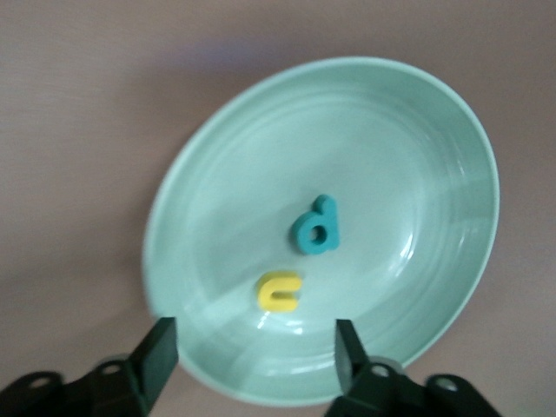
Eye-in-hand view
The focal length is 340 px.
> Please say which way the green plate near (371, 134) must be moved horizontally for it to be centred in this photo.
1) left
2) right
1
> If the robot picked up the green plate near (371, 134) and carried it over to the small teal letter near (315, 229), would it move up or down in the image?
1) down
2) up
1
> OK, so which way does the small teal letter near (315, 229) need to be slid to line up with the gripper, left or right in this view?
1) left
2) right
1
